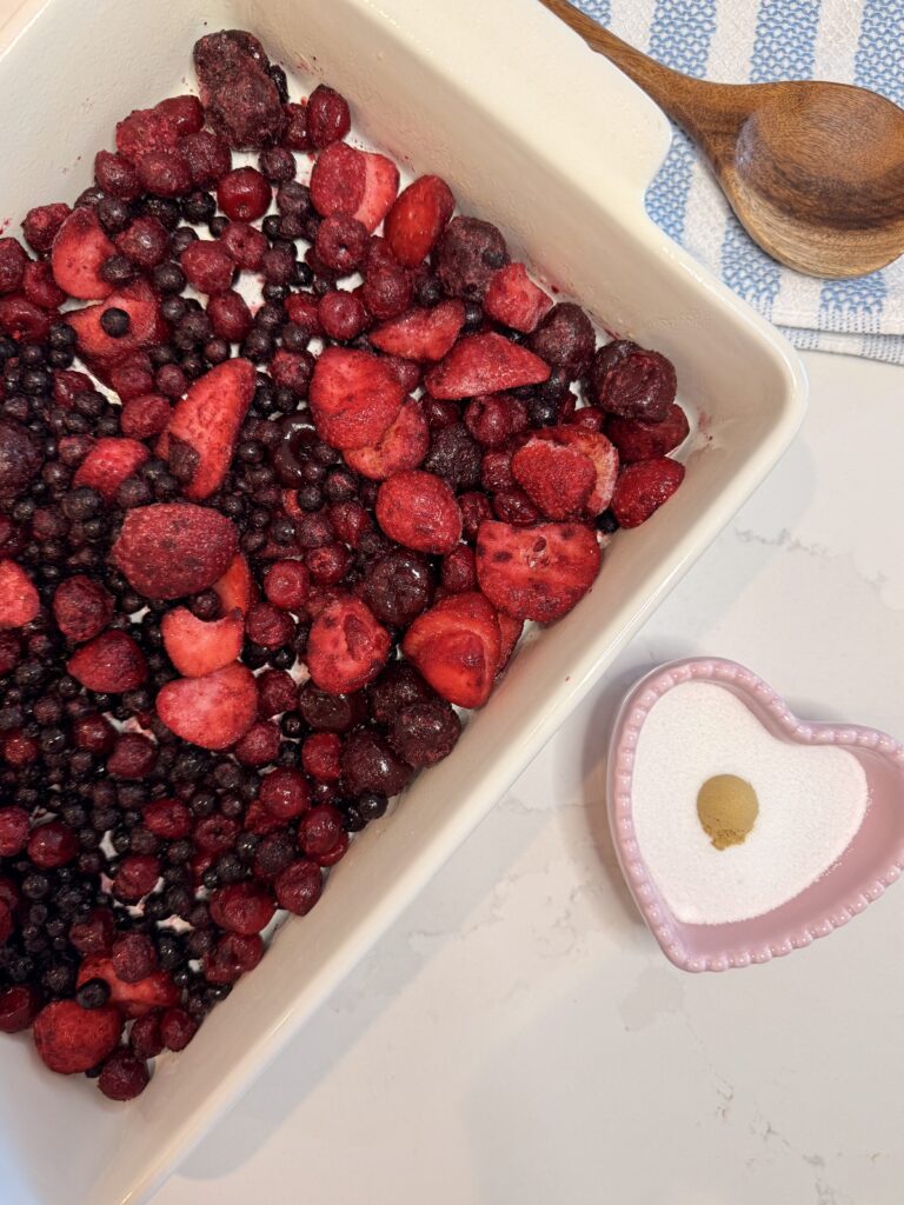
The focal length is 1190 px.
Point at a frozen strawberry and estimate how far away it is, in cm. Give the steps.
Position in the image: (213, 421)
Opposite edges: (192, 498), (232, 360)
Apparent size = sqrt((232 - 192)^2 + (498 - 360)^2) = 144 px
True size ≈ 4.2 cm
Depth = focal length * true size / apparent size = 1190 * 4.2 / 144 = 34.7 cm
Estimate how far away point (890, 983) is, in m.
0.39
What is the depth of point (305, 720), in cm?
36.4
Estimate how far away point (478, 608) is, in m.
0.35
